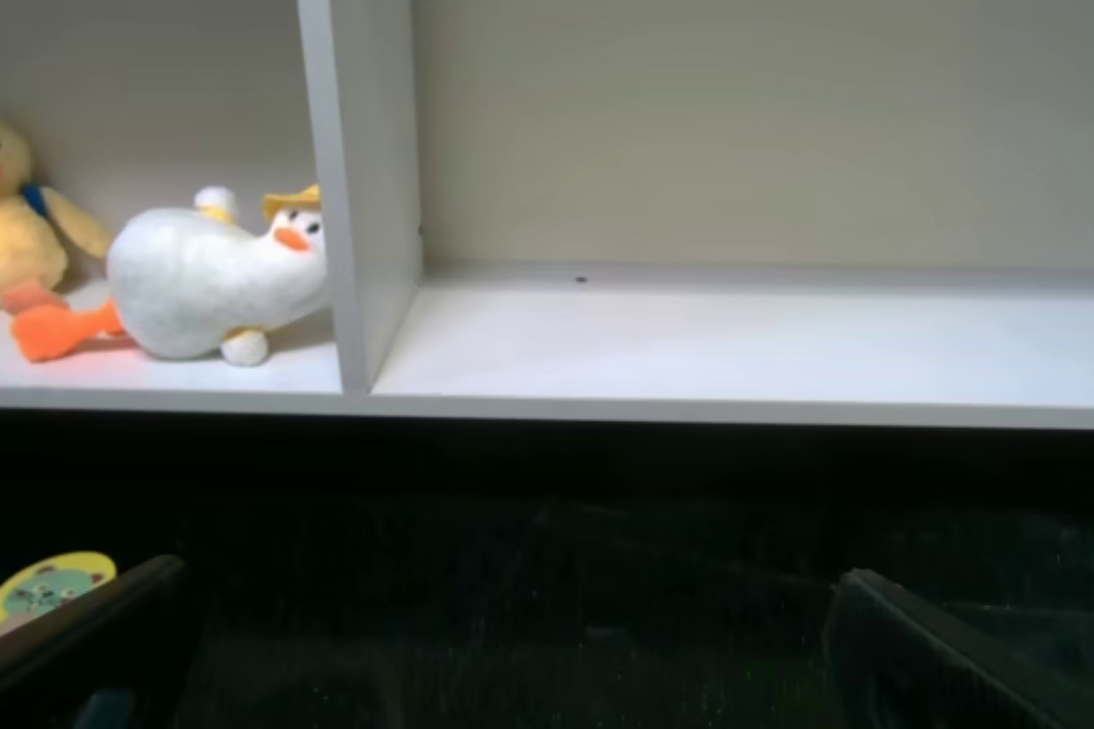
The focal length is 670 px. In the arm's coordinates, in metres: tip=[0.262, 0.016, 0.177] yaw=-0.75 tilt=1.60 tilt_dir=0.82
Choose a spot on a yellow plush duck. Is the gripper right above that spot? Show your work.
Yellow plush duck: at (1, 256)
Going straight down, the gripper lands: below the image
Error right in the image ≈ -0.302 m
Error up in the image ≈ 0.290 m
Image right, in the arm's axes = (cos(yaw), sin(yaw)) = (cos(-0.75), sin(-0.75)) = (0.732, -0.682)
Image up, in the arm's axes = (-sin(yaw), cos(yaw)) = (0.682, 0.732)
Move = error right × image right + error up × image up = -0.302 × (0.732, -0.682) + 0.290 × (0.682, 0.732) = (-0.023, 0.418) m
New position = tip + move = (0.262, 0.016) + (-0.023, 0.418) = (0.239, 0.434) m
Distance to move = √((-0.023)² + 0.418²) = 0.419 m
Lined up (within 0.02 m)? 0.419 ≥ 0.02, so no
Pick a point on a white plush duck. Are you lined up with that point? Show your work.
White plush duck: at (213, 284)
Going straight down, the gripper lands: below the image
Error right in the image ≈ -0.146 m
Error up in the image ≈ 0.222 m
Image right, in the arm's axes = (cos(yaw), sin(yaw)) = (cos(-0.75), sin(-0.75)) = (0.732, -0.682)
Image up, in the arm's axes = (-sin(yaw), cos(yaw)) = (0.682, 0.732)
Move = error right × image right + error up × image up = -0.146 × (0.732, -0.682) + 0.222 × (0.682, 0.732) = (0.045, 0.262) m
New position = tip + move = (0.262, 0.016) + (0.045, 0.262) = (0.307, 0.278) m
Distance to move = √(0.045² + 0.262²) = 0.266 m
Lined up (within 0.02 m)? 0.266 ≥ 0.02, so no
